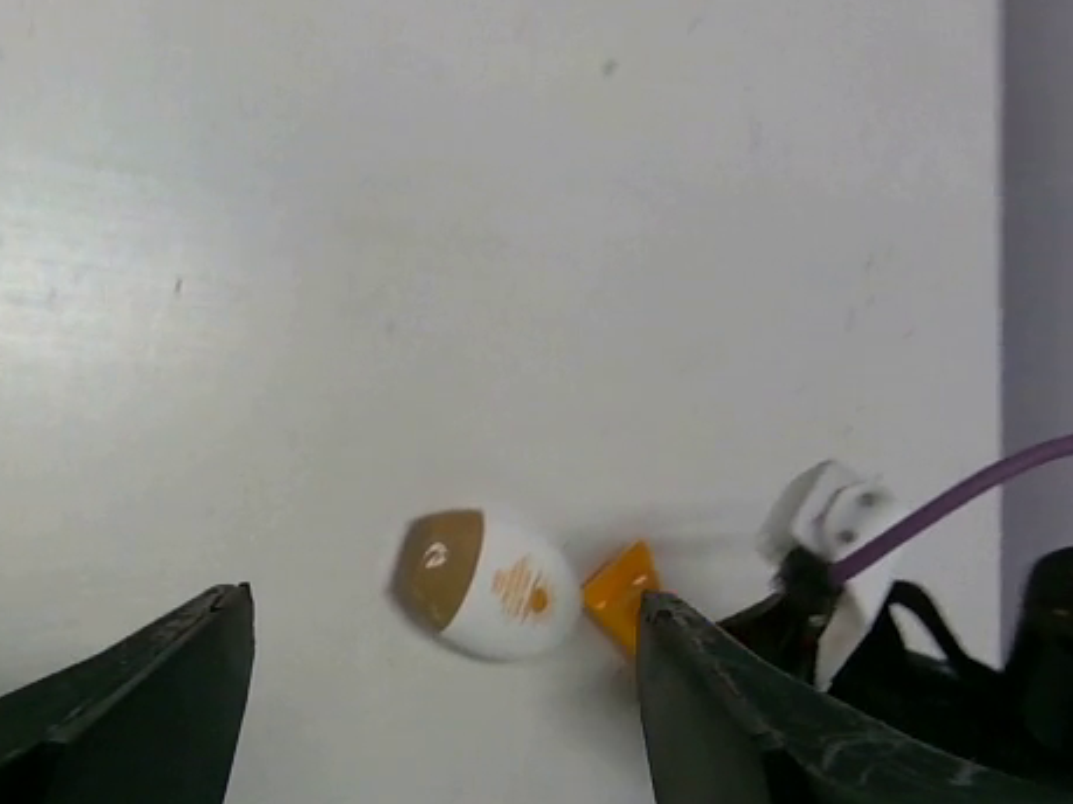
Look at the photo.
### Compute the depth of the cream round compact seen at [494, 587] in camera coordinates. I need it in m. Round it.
Roughly 0.40 metres from the viewpoint.

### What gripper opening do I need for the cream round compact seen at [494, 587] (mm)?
Around 60 millimetres, I'd say.

